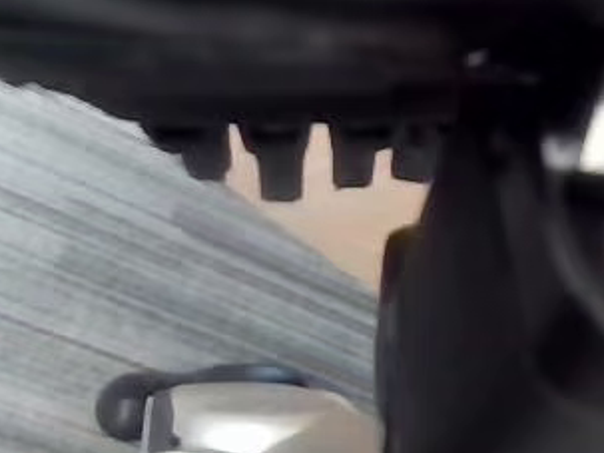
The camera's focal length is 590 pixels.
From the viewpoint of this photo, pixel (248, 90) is 63 millimetres away.
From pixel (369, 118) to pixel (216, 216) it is 511 millimetres.
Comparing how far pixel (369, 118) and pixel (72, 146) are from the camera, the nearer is pixel (369, 118).
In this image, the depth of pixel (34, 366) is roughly 521 millimetres.
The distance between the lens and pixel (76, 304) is 534 millimetres.
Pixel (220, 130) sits 88 millimetres from the camera.
